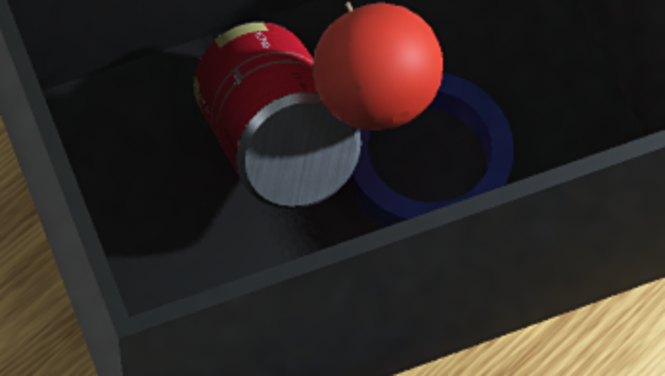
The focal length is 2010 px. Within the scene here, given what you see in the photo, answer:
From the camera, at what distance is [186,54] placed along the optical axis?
1271 millimetres

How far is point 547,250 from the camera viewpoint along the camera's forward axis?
1094 mm

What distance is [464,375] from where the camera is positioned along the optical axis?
1.196 m

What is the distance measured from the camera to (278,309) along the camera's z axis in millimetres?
1012

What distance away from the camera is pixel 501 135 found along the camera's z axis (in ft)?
4.046

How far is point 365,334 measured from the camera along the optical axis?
110.2cm

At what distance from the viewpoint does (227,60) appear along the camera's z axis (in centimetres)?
118.7

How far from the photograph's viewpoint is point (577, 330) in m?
1.212
